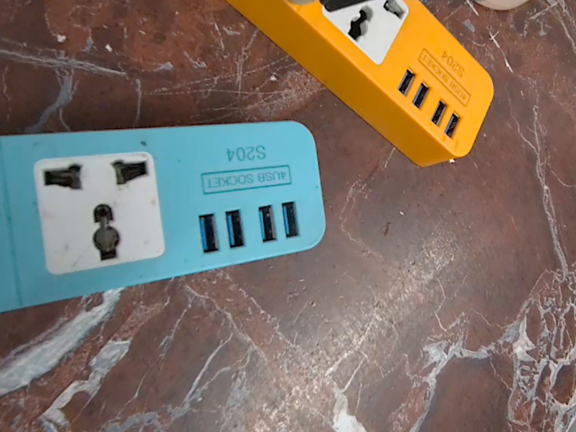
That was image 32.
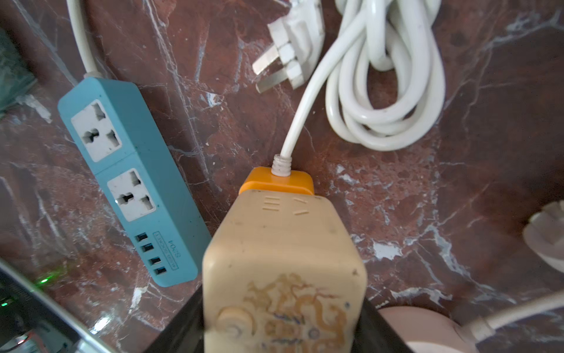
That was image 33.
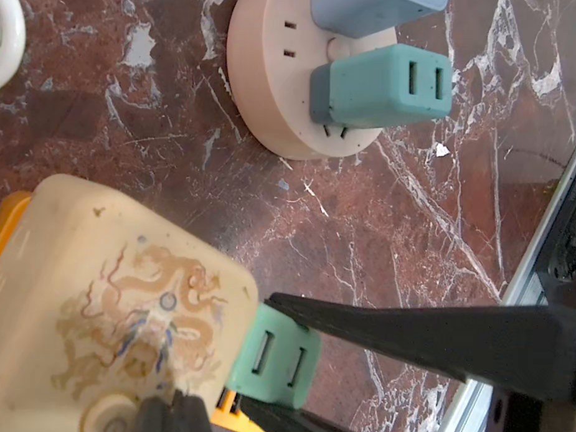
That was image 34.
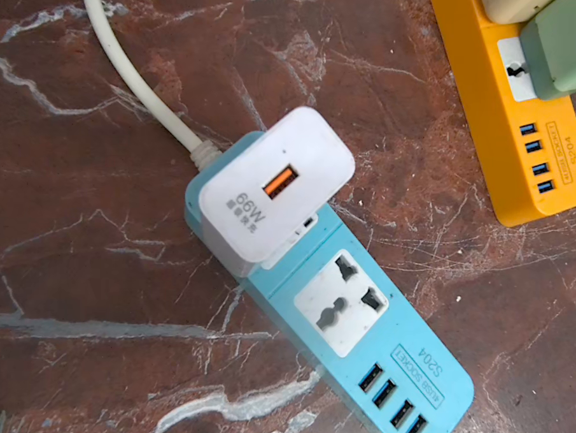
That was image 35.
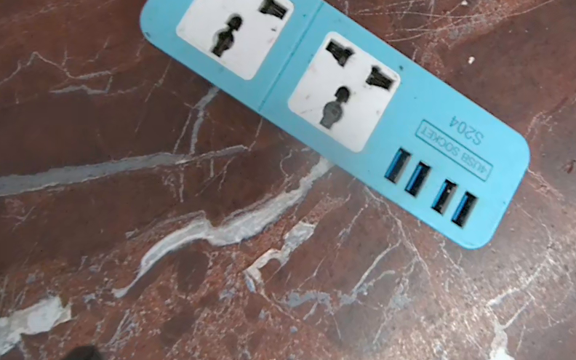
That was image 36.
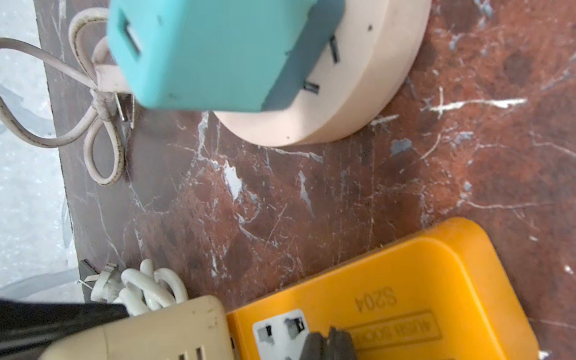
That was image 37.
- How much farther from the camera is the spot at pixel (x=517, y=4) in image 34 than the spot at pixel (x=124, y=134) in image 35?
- 8.3 inches
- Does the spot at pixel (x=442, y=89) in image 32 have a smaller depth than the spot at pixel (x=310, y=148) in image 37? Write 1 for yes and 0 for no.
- 0
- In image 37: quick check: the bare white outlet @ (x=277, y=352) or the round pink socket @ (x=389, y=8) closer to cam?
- the round pink socket
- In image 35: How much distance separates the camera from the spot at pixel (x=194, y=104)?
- ~8.8 inches
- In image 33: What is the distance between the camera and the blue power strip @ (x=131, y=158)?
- ~5.7 inches
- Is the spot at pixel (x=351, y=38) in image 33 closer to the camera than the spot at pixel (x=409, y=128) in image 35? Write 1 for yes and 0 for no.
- 1
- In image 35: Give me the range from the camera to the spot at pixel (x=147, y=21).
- ~8.9 inches
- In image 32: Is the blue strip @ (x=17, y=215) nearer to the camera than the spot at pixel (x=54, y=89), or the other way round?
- the blue strip @ (x=17, y=215)
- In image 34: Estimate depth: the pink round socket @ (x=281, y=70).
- ~7.9 inches
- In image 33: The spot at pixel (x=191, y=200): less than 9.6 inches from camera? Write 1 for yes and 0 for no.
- 1
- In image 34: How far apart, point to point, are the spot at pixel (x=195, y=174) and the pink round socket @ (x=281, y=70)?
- ~2.4 inches
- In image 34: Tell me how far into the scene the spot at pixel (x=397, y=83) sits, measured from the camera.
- ~7.1 inches
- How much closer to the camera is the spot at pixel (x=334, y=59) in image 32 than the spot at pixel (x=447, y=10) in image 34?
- 5.6 inches
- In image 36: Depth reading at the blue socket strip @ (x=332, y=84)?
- ~7.3 inches
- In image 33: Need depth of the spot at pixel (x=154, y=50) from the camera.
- ~6.0 inches
